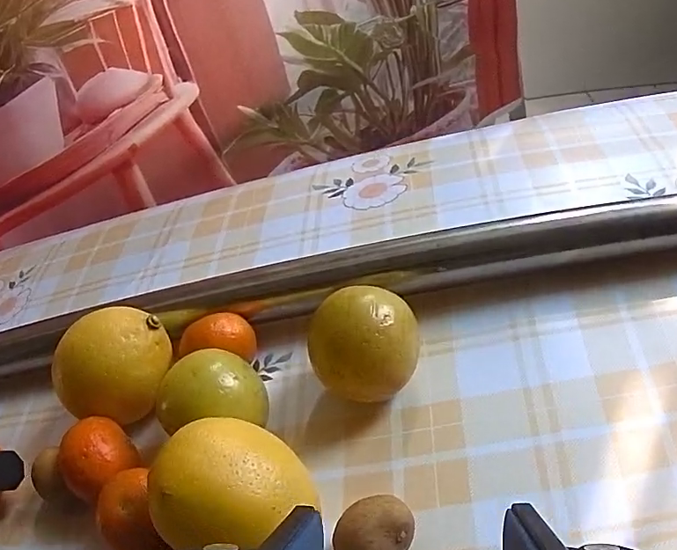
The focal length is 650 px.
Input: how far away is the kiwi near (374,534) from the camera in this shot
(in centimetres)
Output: It's roughly 20.6 centimetres from the lens.
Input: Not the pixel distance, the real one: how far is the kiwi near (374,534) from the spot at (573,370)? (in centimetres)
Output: About 10.9 centimetres.
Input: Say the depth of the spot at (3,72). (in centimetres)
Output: It's 59.6 centimetres away.
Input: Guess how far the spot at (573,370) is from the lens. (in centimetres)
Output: That's 25.5 centimetres.
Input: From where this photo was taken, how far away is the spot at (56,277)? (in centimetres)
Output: Its depth is about 43.4 centimetres.
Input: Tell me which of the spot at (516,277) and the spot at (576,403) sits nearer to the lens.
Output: It looks like the spot at (576,403) is nearer.
